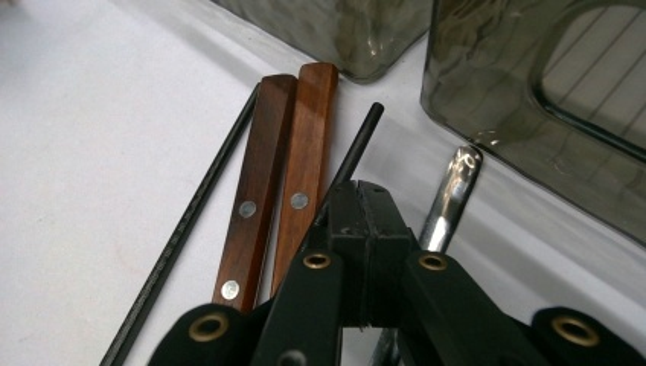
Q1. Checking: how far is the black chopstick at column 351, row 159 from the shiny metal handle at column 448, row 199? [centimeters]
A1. Approximately 3.6 centimetres

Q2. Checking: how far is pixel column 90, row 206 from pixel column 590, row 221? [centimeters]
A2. Approximately 18.3 centimetres

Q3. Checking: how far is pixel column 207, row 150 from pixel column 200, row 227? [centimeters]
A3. Approximately 3.4 centimetres

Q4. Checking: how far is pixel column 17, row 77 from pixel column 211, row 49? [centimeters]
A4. Approximately 12.4 centimetres

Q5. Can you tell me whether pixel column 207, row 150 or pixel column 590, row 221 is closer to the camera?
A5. Pixel column 590, row 221

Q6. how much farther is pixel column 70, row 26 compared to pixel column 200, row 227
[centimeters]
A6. Approximately 8.2 centimetres

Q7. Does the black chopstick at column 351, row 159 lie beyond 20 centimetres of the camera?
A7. No

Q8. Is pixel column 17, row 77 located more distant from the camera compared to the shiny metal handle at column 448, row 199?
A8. Yes

